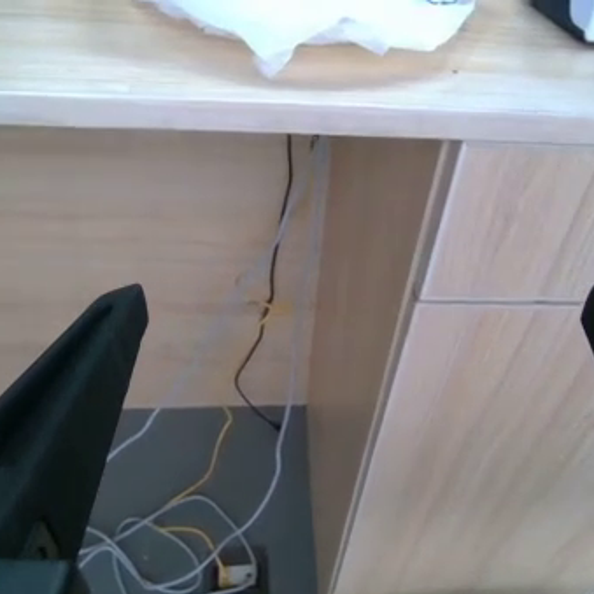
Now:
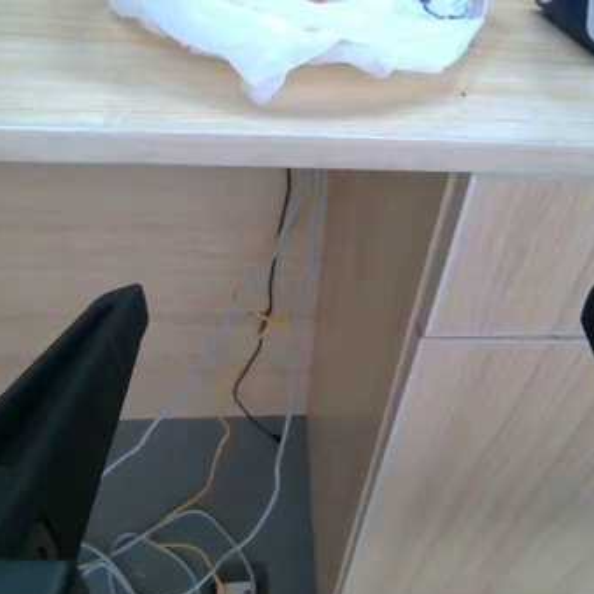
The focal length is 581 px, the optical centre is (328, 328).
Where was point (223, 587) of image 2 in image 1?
[224, 570]
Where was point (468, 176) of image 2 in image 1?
[459, 144]
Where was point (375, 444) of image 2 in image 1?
[374, 411]
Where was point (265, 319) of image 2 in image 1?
[267, 307]
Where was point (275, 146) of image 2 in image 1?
[284, 112]
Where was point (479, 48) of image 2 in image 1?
[470, 32]
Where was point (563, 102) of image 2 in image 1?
[547, 79]
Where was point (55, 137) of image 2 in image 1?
[85, 103]
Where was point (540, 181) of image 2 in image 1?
[525, 148]
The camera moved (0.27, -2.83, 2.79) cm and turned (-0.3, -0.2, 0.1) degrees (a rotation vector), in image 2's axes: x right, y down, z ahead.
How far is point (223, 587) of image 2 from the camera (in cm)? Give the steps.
Same point in image 1: (224, 570)
Lens distortion: small
Without the rotation = (224, 570) rotated by (0.3, 0.2, -0.1) degrees = (227, 566)
Parallax in y = 566 - 587 = -21 px
Pixels from centre = 566 - 328 = 238 px
Depth = (focal length * move down - pixels from centre * move ahead) / parallax = (581 * (-2.83) - 238 * 2.79) / (-21) = (-1644.23 - 664.02) / (-21) = -2308.25 / (-21) = 109.9 cm
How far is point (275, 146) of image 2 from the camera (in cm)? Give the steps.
Same point in image 1: (284, 112)
Lens distortion: small
Without the rotation = (284, 112) rotated by (0.3, 0.2, -0.1) degrees = (286, 109)
Parallax in y = 109 - 146 = -37 px
Pixels from centre = 109 - 328 = -219 px
Depth = (focal length * move down - pixels from centre * move ahead) / parallax = (581 * (-2.83) - (-219) * 2.79) / (-37) = (-1644.23 - (-611.01)) / (-37) = -1033.22 / (-37) = 27.9 cm
